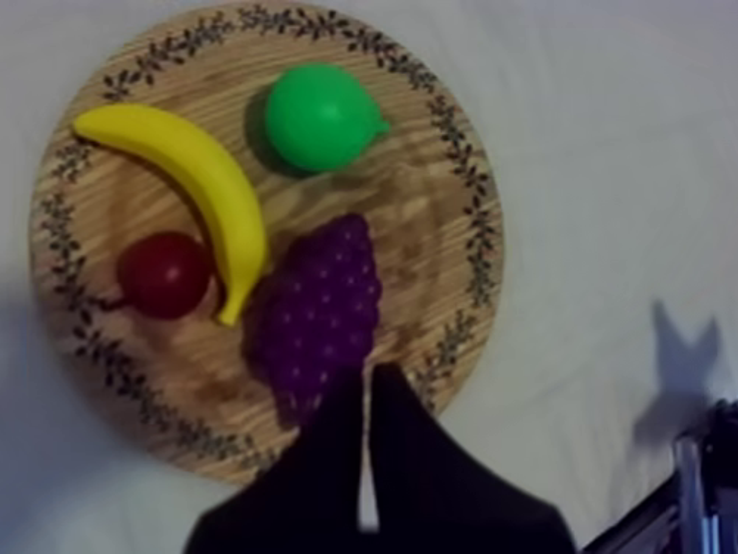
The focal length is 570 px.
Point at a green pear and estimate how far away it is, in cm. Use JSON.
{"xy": [318, 117], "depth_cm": 33.7}
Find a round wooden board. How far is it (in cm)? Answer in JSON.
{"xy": [432, 192], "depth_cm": 41.3}
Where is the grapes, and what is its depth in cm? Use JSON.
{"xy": [313, 310], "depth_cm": 32.9}
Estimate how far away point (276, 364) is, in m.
0.324
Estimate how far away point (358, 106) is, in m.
0.347
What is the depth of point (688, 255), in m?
0.517
